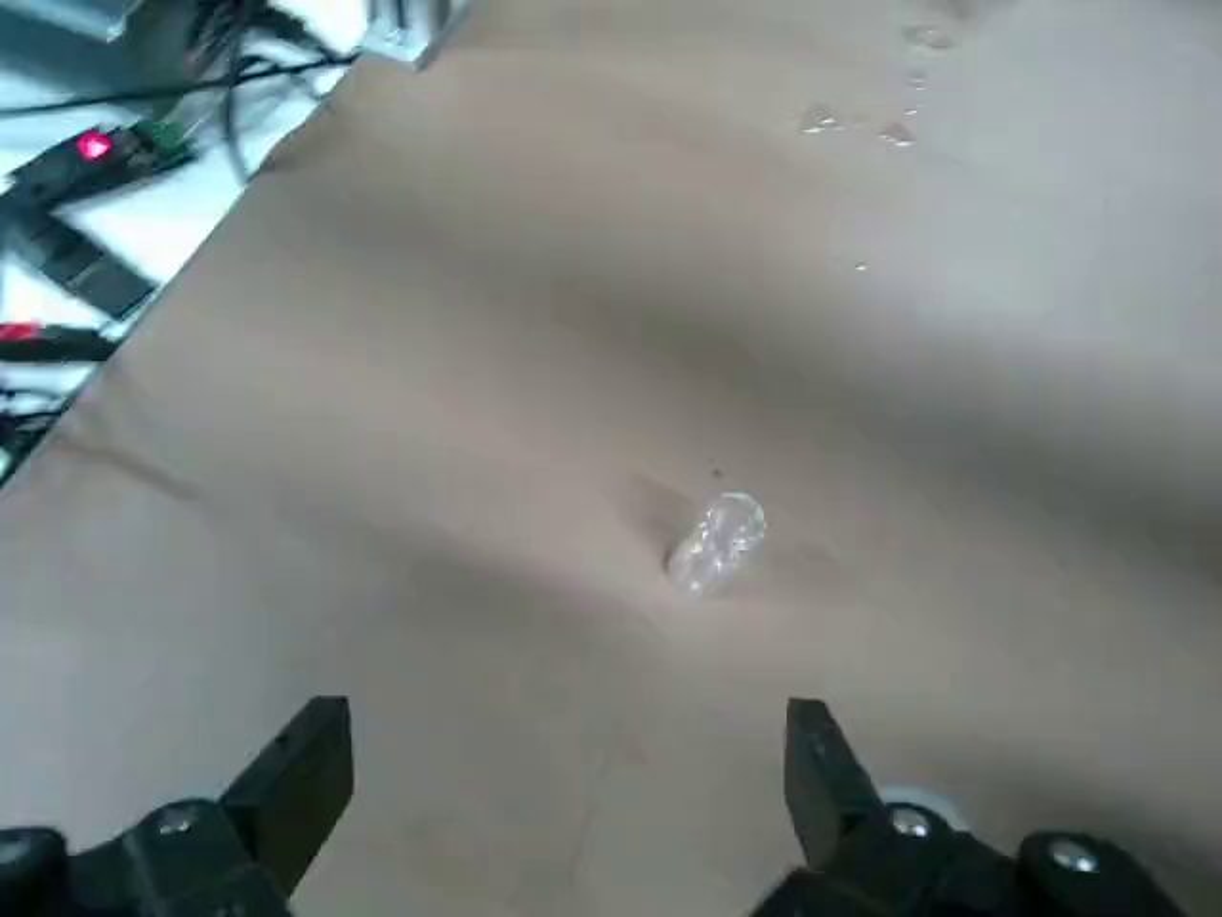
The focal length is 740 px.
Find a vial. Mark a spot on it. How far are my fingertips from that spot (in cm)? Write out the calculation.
Where the fingertips would meet: at (575, 709), depth: about 15.6 cm
Vial: at (732, 526), depth: about 36.9 cm
Ahead = object depth - fingertip depth = 36.9 - 15.6 = 21.3 cm
Right of the fingertips: about 6.7 cm
Down from the fingertips: about -2.2 cm
Total distance = sqrt(ahead^2 + right^2 + down^2) = sqrt(21.3^2 + 6.7^2 + (-2.2)^2) = 22.4 cm
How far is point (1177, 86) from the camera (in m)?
0.578
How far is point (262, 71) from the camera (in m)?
0.449
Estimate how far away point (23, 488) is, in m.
0.329
